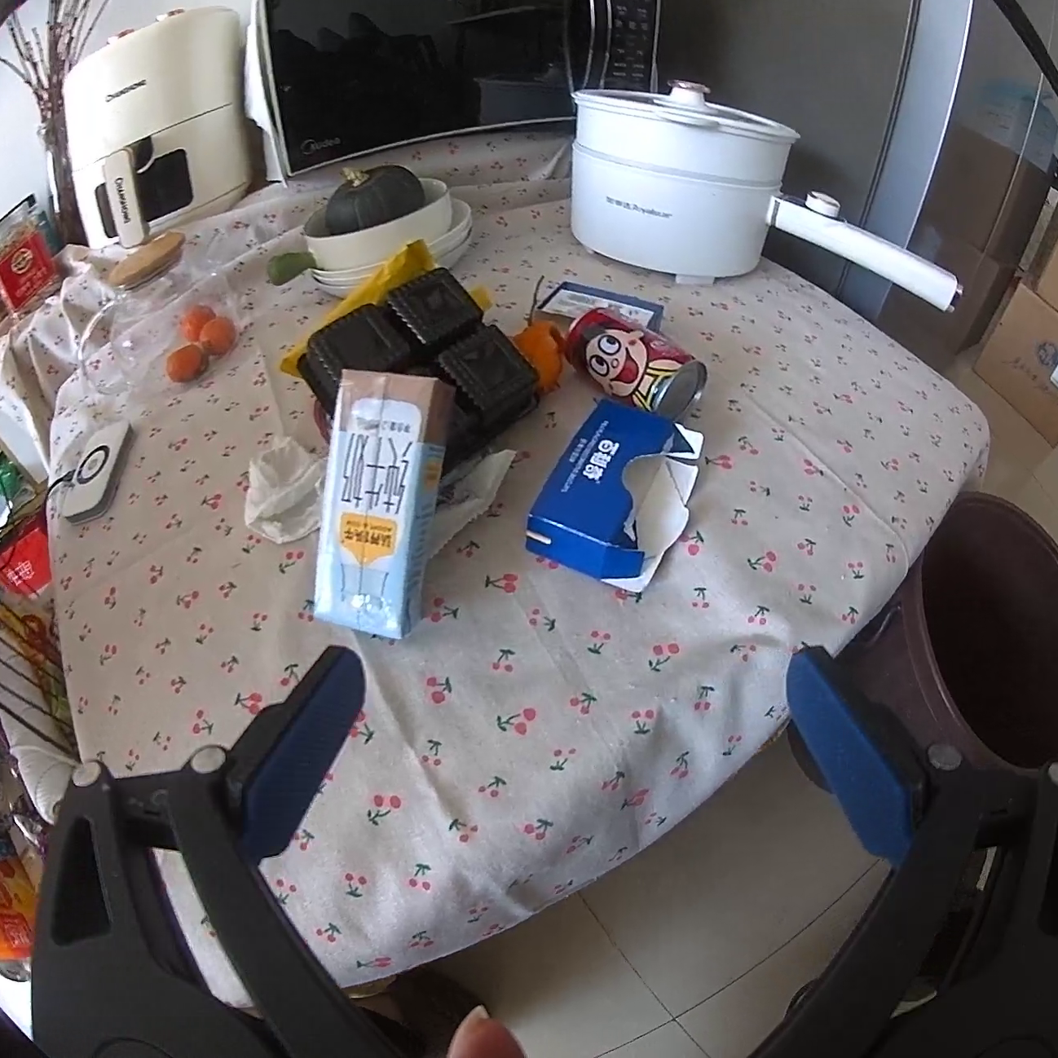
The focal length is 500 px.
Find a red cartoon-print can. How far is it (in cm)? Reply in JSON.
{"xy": [651, 375], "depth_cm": 28.8}
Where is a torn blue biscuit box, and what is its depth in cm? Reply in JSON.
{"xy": [610, 508], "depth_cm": 25.9}
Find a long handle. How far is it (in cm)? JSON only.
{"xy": [823, 228], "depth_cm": 38.8}
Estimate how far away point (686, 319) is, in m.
0.416
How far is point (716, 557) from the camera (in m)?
0.262
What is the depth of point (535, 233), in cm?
51.6
